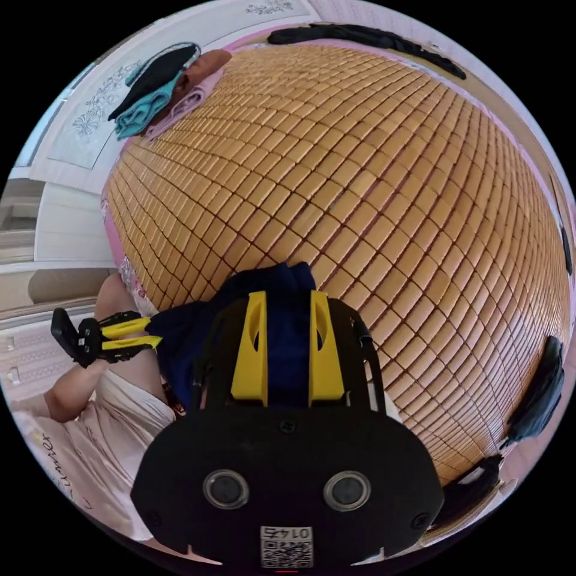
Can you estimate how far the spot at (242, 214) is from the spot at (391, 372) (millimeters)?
approx 276 millimetres
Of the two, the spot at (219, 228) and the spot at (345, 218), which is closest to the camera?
The spot at (345, 218) is nearer.
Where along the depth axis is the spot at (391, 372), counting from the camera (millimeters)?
Looks like 168 millimetres.
